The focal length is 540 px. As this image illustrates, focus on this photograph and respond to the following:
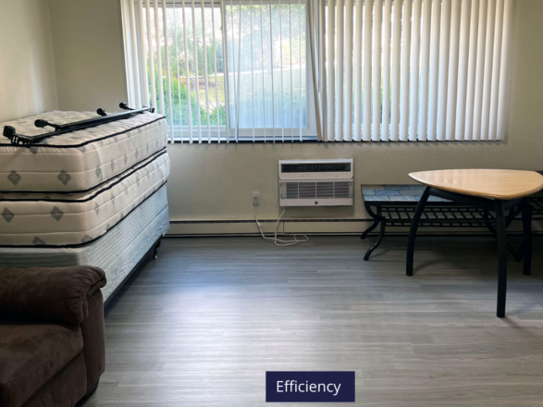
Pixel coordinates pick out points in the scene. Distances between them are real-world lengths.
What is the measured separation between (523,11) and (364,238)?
2.20 m

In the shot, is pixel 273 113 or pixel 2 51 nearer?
pixel 2 51

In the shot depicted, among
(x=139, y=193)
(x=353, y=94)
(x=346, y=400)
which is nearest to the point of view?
(x=346, y=400)

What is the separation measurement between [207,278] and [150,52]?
1.91 meters

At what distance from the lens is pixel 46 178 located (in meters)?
2.59

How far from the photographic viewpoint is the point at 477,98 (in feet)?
14.0

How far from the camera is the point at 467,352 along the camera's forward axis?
2.58 meters

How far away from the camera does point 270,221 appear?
4649mm

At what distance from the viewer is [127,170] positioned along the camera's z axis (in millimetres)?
3314

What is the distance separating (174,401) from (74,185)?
1.10 meters

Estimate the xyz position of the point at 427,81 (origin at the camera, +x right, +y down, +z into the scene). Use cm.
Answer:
(126, -98, 429)

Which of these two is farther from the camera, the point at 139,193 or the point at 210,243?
the point at 210,243

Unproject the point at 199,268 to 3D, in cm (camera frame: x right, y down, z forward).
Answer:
(-52, 47, 391)

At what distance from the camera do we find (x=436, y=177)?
137 inches

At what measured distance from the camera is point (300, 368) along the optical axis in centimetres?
252

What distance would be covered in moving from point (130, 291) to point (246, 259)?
36.2 inches

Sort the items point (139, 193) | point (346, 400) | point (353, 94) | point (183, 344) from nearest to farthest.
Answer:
point (346, 400)
point (183, 344)
point (139, 193)
point (353, 94)

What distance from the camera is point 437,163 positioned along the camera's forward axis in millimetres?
4443

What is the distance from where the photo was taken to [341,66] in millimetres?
4310

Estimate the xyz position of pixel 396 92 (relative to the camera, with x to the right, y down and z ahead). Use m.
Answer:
(1.02, -0.90, 4.32)

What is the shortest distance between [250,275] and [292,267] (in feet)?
1.07

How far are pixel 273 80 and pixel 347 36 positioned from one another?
683 mm

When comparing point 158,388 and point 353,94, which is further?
point 353,94
